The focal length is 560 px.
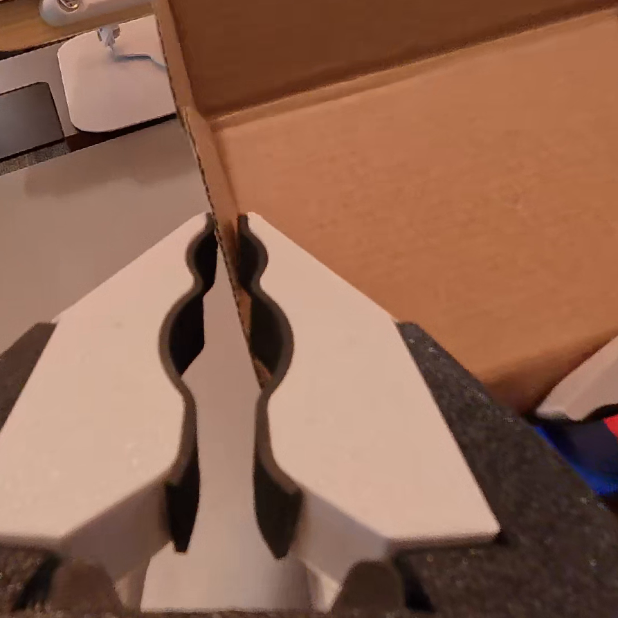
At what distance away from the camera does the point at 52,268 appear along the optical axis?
284 mm

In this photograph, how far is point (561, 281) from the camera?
7.04 inches

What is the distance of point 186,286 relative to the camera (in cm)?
10.3

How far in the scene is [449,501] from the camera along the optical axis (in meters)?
0.07

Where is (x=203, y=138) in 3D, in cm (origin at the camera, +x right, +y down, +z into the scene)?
(-3.0, -4.8, 15.1)

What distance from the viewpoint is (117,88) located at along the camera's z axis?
0.39 m

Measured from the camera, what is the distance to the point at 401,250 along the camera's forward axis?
176 mm

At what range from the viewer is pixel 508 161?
182 mm

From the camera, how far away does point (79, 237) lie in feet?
0.98

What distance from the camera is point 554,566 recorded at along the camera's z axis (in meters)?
0.07

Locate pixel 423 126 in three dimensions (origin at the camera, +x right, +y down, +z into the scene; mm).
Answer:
(34, -58, 180)
